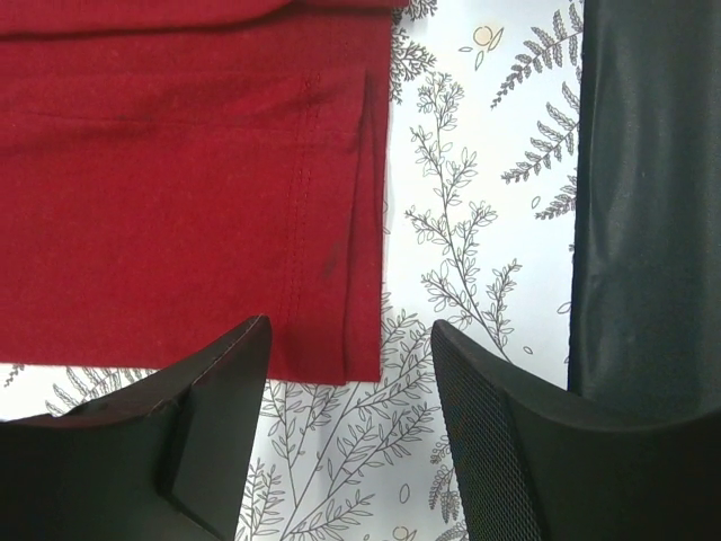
(1) How far apart are the fingertips and the red cloth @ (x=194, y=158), in centimeters?
Solution: 9.2 cm
(2) How far am I from the fabric @ (x=647, y=273), measured at the fingertips, in centimeters?
Solution: 11.8 cm
